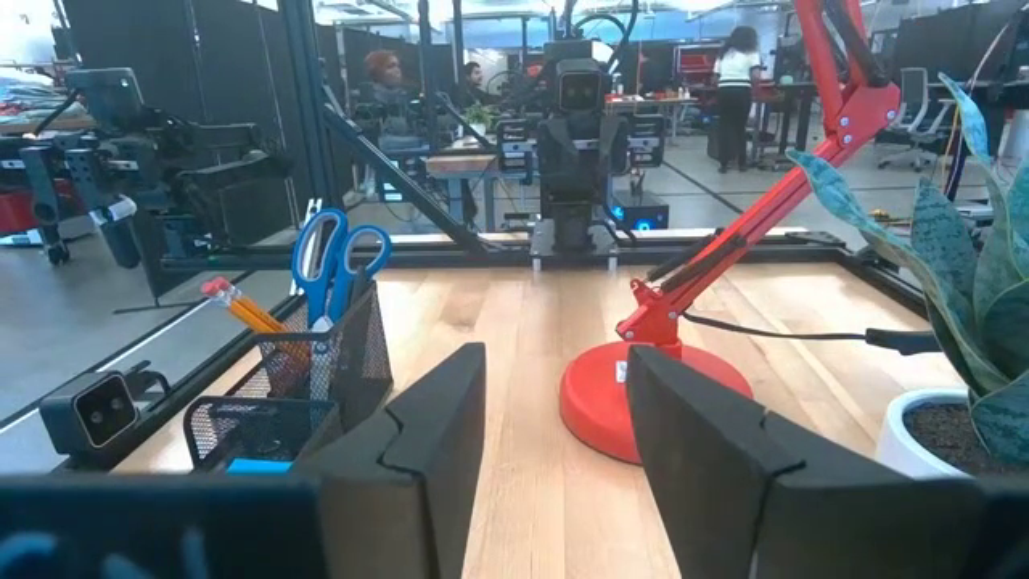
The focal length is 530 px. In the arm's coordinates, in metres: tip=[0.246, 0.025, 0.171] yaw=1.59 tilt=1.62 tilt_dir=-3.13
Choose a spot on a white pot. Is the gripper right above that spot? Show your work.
White pot: at (902, 452)
Going straight down, the gripper lands: below the image
Offset right in the image ≈ 0.177 m
Offset up in the image ≈ 0.124 m
Image right, in the arm's axes = (cos(yaw), sin(yaw)) = (cos(1.59), sin(1.59)) = (-0.019, 1.000)
Image up, in the arm's axes = (-sin(yaw), cos(yaw)) = (-1.000, -0.019)
Move = offset right × image right + offset up × image up = 0.177 × (-0.019, 1.000) + 0.124 × (-1.000, -0.019) = (-0.127, 0.175) m
New position = tip + move = (0.246, 0.025) + (-0.127, 0.175) = (0.119, 0.200) m
Length of the move = √((-0.127)² + 0.175²) = 0.216 m
Lined up (within 0.02 m)? 0.216 ≥ 0.02, so no
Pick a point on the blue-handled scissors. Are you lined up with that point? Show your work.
Blue-handled scissors: at (330, 272)
Going straight down, the gripper lands: below the image
Offset right in the image ≈ -0.156 m
Offset up in the image ≈ 0.299 m
Image right, in the arm's axes = (cos(yaw), sin(yaw)) = (cos(1.59), sin(1.59)) = (-0.019, 1.000)
Image up, in the arm's axes = (-sin(yaw), cos(yaw)) = (-1.000, -0.019)
Move = offset right × image right + offset up × image up = -0.156 × (-0.019, 1.000) + 0.299 × (-1.000, -0.019) = (-0.296, -0.162) m
New position = tip + move = (0.246, 0.025) + (-0.296, -0.162) = (-0.050, -0.137) m
Length of the move = √((-0.296)² + (-0.162)²) = 0.337 m
Lined up (within 0.02 m)? 0.337 ≥ 0.02, so no
